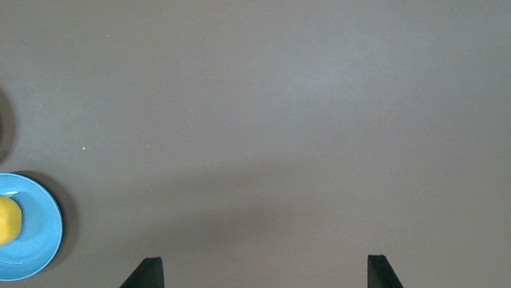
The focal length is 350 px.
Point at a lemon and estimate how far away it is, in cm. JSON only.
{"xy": [7, 220], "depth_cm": 59.2}
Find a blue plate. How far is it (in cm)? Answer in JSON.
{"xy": [38, 235], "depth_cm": 63.8}
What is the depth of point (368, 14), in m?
0.633
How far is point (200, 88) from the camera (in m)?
0.637
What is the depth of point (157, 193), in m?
0.648
